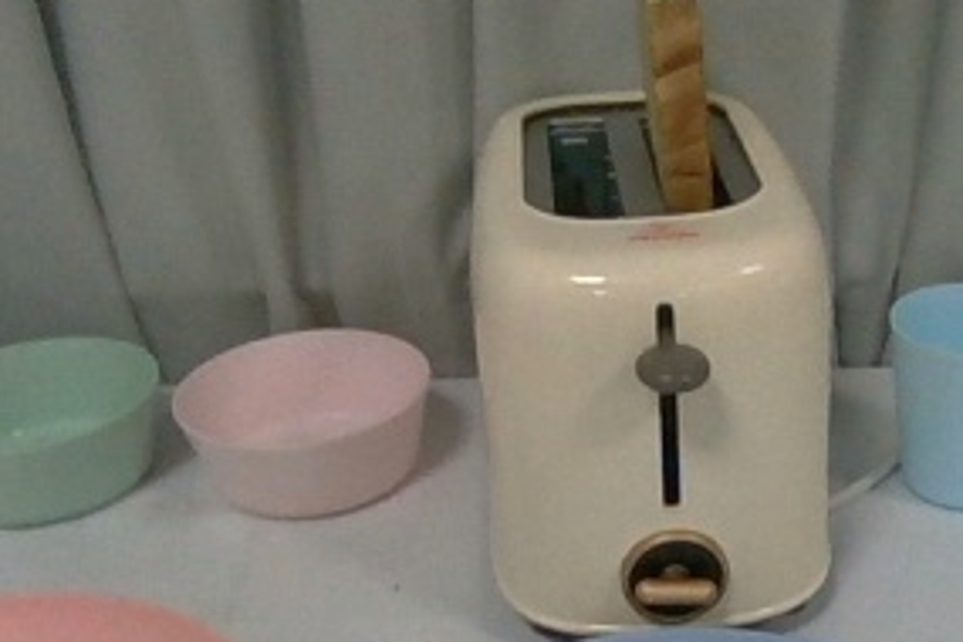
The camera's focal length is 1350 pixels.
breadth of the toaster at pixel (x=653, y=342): 5 inches
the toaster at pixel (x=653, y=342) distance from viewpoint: 18 inches
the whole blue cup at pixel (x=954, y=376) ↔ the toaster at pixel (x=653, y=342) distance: 7 inches
